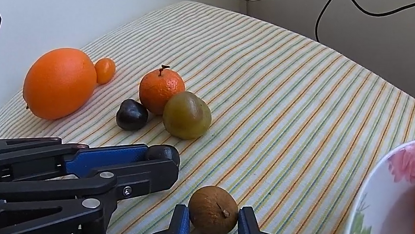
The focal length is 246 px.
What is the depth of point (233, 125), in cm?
17.9
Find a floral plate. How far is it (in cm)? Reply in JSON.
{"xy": [380, 218], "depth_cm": 10.3}
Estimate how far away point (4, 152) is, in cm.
11.0
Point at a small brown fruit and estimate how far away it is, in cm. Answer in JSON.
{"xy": [213, 216], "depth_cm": 11.7}
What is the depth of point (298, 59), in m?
0.220
